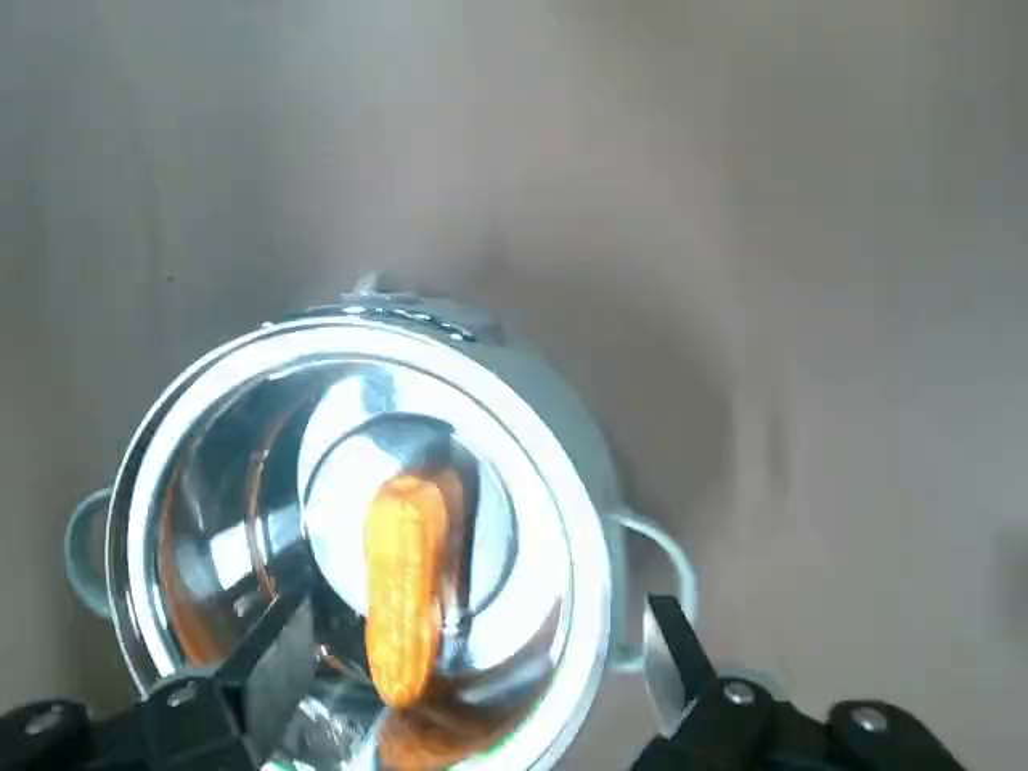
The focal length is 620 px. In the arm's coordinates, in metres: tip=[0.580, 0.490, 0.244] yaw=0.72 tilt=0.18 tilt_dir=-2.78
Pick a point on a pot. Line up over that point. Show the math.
Pot: at (593, 532)
Spot straight below the gripper: (568, 455)
Error right in the image ≈ 0.023 m
Error up in the image ≈ -0.008 m
Image right, in the arm's axes = (cos(yaw), sin(yaw)) = (cos(0.72), sin(0.72)) = (0.752, 0.659)
Image up, in the arm's axes = (-sin(yaw), cos(yaw)) = (-0.659, 0.752)
Move = error right × image right + error up × image up = 0.023 × (0.752, 0.659) + (-0.008) × (-0.659, 0.752) = (0.023, 0.009) m
New position = tip + move = (0.580, 0.490) + (0.023, 0.009) = (0.603, 0.499) m
Length of the move = √(0.023² + 0.009²) = 0.025 m
Lined up before moving (within 0.02 m)? 0.025 ≥ 0.02, so no
